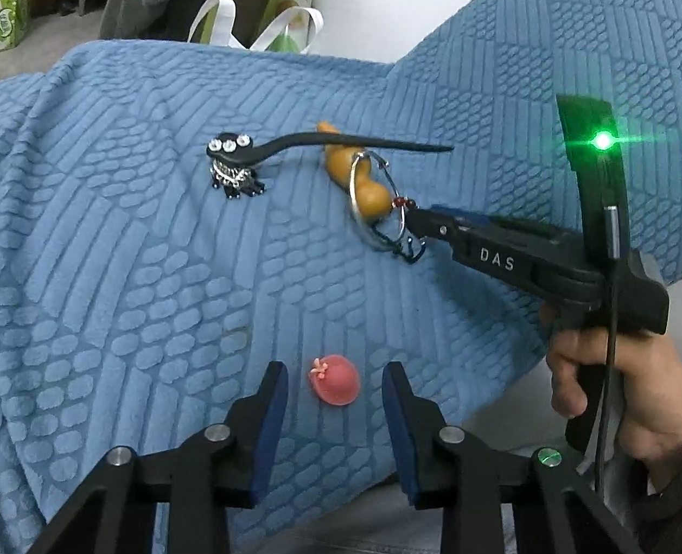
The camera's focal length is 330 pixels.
1. From the camera, how far is the point at (293,243)?
A) 17.9 cm B) 38.4 cm
A
2. From the camera, how far is the pink charm at (334,380)?
A) 10.0 cm B) 15.0 cm
B
3. From the camera, how far is the point at (607,160)?
A) 5.4 cm B) 10.7 cm
B
4. From the camera, how far is the point at (235,473)?
A) 6.5 cm B) 10.4 cm
A
5. From the camera, how far is the point at (415,215)?
A) 12.5 cm B) 22.5 cm
B
6. From the camera, how far is the point at (109,221)?
A) 26.0 cm B) 6.5 cm C) 3.2 cm D) 13.0 cm
D
7. What's the distance to the point at (456,80) from the camera position?
A) 28.3 cm B) 55.0 cm
A
8. camera to the point at (547,146) distance pls
A) 48.6 cm B) 24.1 cm
B
